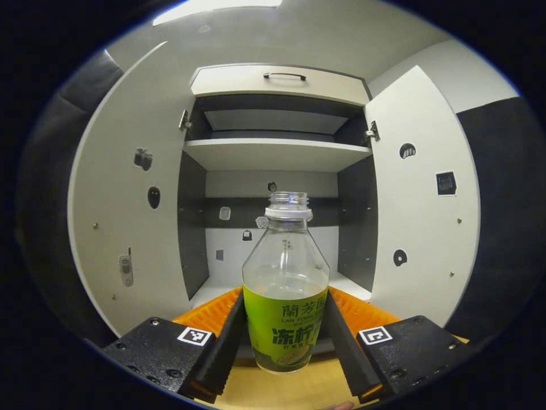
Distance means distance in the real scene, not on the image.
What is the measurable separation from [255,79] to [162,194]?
0.389m

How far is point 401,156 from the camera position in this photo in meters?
0.288

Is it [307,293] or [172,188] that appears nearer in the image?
[307,293]

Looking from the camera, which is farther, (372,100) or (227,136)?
(227,136)

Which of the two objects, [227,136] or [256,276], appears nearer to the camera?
[256,276]

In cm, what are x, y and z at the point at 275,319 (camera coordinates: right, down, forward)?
(0.0, 7.9, 9.1)

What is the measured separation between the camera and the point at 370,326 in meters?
0.067

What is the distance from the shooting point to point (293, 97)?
0.388 metres

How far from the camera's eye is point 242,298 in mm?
118

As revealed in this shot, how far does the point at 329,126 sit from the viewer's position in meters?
0.572

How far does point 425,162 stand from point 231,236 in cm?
58.9

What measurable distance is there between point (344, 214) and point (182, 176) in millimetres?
511

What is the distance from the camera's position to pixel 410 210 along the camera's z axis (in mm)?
269

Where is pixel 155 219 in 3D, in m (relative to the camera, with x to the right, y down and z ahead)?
(-0.193, 0.026, 0.252)

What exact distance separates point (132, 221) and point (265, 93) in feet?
1.388

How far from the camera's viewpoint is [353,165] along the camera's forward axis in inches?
20.34

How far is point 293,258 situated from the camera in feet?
0.342

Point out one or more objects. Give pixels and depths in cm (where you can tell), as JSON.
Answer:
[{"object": "clear bottle", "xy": [286, 296]}, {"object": "wooden table", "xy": [286, 392]}, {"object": "drawer", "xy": [281, 82], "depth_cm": 37.3}, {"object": "shelf", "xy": [274, 154], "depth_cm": 45.9}]
